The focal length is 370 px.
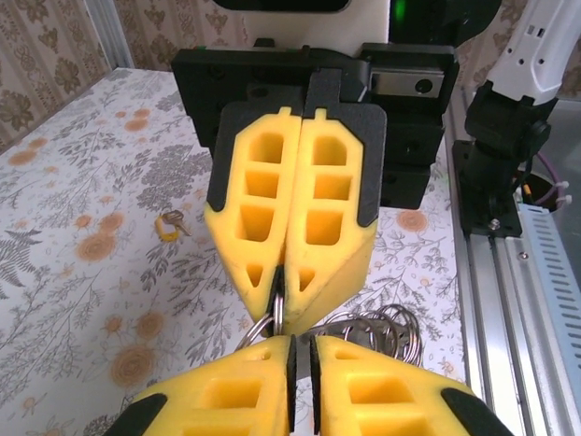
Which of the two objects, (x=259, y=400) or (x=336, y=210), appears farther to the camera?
(x=336, y=210)

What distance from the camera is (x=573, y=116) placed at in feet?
2.112

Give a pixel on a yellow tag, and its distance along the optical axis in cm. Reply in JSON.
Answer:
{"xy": [169, 223], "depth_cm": 47.7}

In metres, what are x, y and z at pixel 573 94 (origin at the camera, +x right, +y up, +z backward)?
(0.558, 0.243, -0.698)

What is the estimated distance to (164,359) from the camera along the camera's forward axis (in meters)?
0.350

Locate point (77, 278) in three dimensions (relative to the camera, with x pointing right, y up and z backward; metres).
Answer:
(-0.244, -0.070, -0.420)

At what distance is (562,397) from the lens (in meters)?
0.317

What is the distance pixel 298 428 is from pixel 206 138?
0.264 meters

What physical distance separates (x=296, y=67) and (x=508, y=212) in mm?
448

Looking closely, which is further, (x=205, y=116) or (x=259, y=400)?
(x=205, y=116)

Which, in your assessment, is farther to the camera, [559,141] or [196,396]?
[559,141]

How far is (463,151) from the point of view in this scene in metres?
0.560

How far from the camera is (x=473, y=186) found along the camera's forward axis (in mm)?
491

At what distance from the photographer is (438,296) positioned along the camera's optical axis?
392mm

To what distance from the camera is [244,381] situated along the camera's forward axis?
0.071m

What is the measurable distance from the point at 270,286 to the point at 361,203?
0.034 metres

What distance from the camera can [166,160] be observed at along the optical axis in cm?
57.6

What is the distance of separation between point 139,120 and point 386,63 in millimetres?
624
